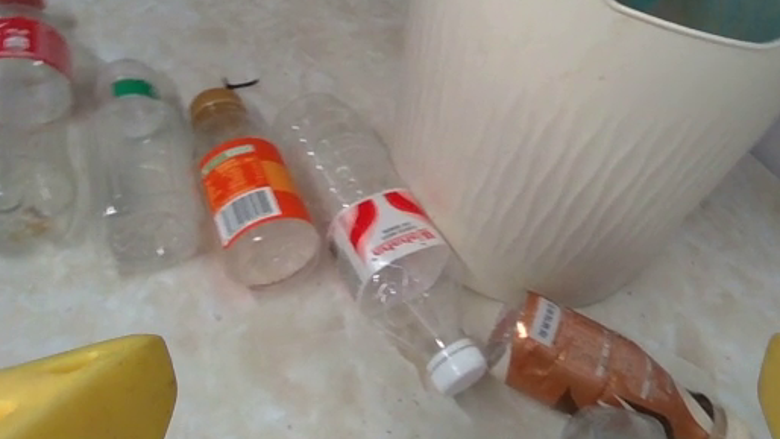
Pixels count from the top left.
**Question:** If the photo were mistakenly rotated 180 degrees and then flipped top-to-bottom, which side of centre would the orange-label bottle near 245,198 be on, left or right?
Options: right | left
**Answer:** right

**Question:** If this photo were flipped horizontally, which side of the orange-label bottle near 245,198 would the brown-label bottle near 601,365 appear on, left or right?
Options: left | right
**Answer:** left

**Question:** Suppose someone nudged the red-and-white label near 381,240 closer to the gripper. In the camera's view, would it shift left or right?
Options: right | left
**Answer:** right

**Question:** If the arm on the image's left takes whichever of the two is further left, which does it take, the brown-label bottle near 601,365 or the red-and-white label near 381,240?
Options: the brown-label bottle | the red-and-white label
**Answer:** the red-and-white label

